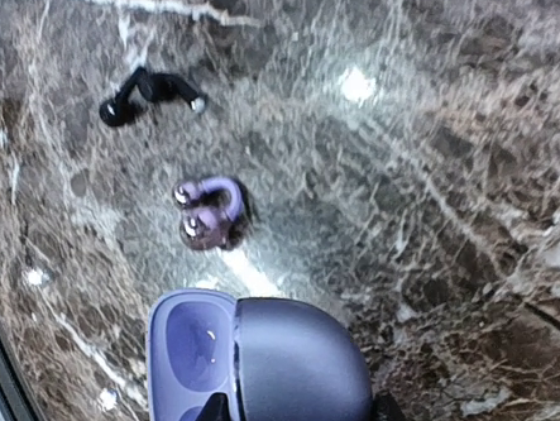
How much farther than the point at column 357, row 116 is the point at column 52, row 359 from the camera in cm? Use a full sentence.
=> In this image, the point at column 52, row 359 is behind the point at column 357, row 116 by roughly 7.2 cm.
Estimate depth: the pale purple charging case located at column 291, row 374. (in cm) Use a full sentence.
=> Along the camera's viewing axis, the pale purple charging case located at column 291, row 374 is 7.6 cm out.
Length of the straight line joining the pale purple charging case located at column 291, row 374 and the dark earbud located at column 146, row 95 in cm? Use a full sentence.
=> The vector from the pale purple charging case located at column 291, row 374 to the dark earbud located at column 146, row 95 has a length of 13.1 cm.
Guess how far the dark earbud located at column 146, row 95 is from the lens. (in cm) Use a full sentence.
=> The dark earbud located at column 146, row 95 appears at a camera distance of 16.6 cm.
Say the depth of the pale purple earbud located at column 209, row 211. (in cm) Use a full sentence.
=> The scene depth at the pale purple earbud located at column 209, row 211 is 14.9 cm.
What's the camera's distance to the point at column 475, row 76 in cm? Use a full sentence.
=> The distance from the camera to the point at column 475, row 76 is 12.0 cm.
How much more distant than the point at column 328, row 28 is the point at column 205, row 140 in cm? Use a full sentence.
=> The difference in camera distance, the point at column 205, row 140 minus the point at column 328, row 28, is 2.2 cm.
